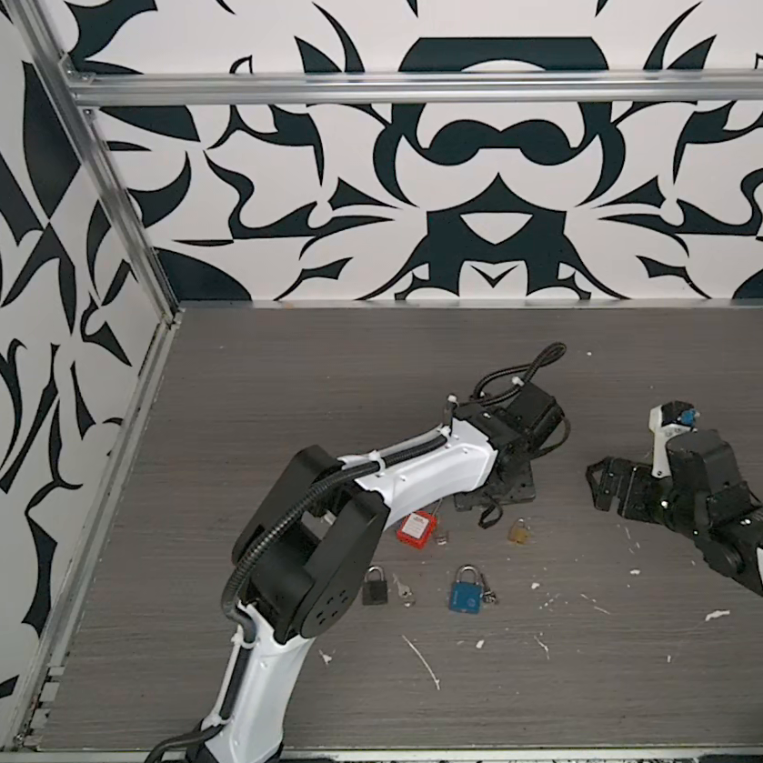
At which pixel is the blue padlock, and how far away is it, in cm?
(466, 593), 90.5 cm
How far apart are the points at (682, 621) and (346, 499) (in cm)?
55.8
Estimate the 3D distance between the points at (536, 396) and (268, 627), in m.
0.38
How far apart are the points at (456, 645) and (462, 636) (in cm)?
1.4
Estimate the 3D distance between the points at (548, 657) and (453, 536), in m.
0.20
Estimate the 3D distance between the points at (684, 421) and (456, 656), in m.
0.40
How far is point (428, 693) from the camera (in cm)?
83.5
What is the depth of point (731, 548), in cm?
65.2
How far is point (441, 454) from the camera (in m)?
0.64
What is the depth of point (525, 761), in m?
0.79
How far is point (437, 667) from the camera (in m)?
0.85
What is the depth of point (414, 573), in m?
0.92
